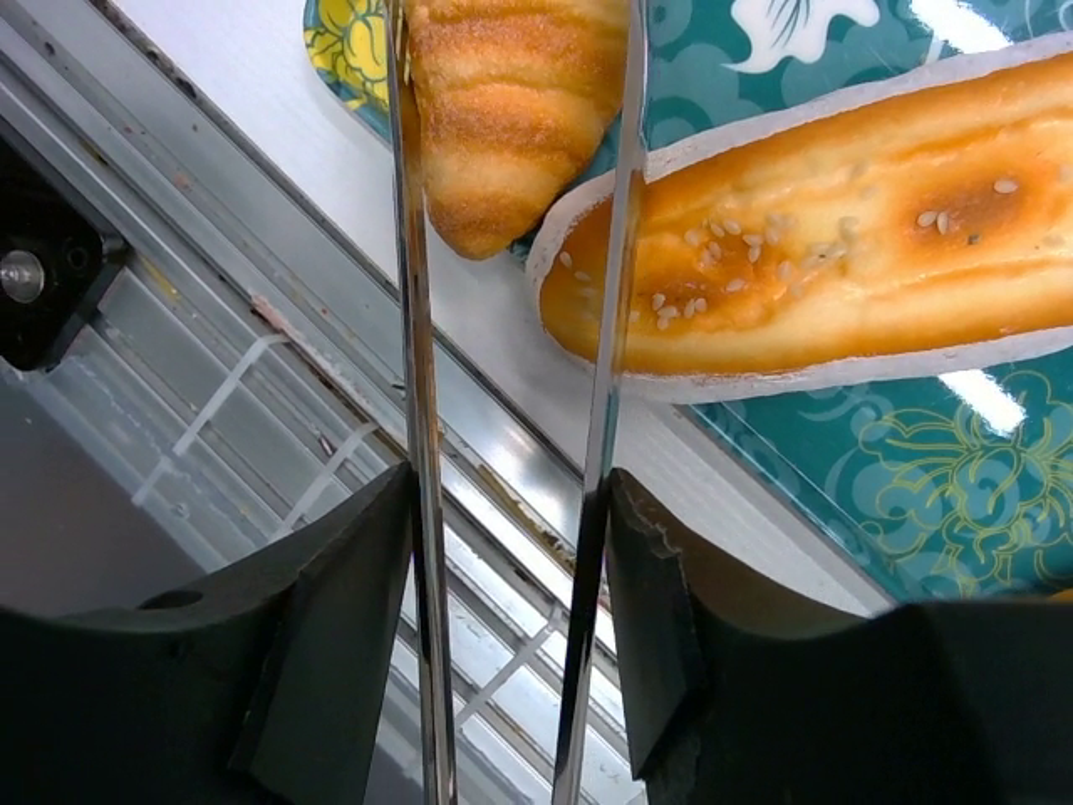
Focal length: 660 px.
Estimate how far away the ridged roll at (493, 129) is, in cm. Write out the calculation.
Real size ~ 5.0 cm
Edges: (421, 129), (607, 129)
Size in the image = 607 - 421 = 186 px
Distance from the camera = focal length * real size / size in the image = 660 * 5.0 / 186 = 17.7 cm
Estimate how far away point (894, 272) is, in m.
0.15
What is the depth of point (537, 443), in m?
0.23
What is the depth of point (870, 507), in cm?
20.4
